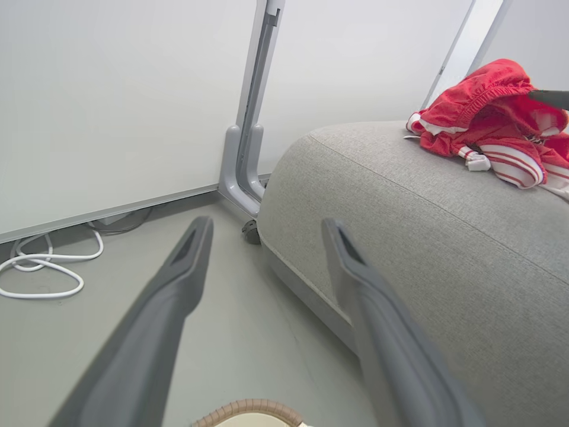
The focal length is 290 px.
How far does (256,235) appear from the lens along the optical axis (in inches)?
28.06

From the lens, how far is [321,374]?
1.637 ft

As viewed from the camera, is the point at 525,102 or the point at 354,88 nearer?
the point at 525,102

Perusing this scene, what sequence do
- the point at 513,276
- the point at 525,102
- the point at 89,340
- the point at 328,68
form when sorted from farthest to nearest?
the point at 328,68
the point at 89,340
the point at 525,102
the point at 513,276

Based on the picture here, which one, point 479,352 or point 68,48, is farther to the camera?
point 68,48

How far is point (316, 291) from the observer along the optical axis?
486 millimetres

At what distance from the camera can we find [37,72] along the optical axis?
0.385m

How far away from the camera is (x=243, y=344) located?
0.510m

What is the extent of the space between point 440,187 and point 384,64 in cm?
82.6

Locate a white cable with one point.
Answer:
[40,296]

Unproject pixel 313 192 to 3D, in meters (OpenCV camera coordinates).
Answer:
(0.045, -0.033, 0.446)

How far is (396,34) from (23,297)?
3.989ft

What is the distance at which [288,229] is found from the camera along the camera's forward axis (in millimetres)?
498

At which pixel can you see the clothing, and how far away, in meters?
[491,112], 0.395 meters

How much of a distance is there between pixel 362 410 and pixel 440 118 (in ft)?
1.518

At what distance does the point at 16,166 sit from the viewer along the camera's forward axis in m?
0.429

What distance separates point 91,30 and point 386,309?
0.543 m

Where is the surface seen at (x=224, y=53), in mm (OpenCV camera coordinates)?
(-122, -326, 574)

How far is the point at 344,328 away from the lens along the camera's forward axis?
46.9 cm
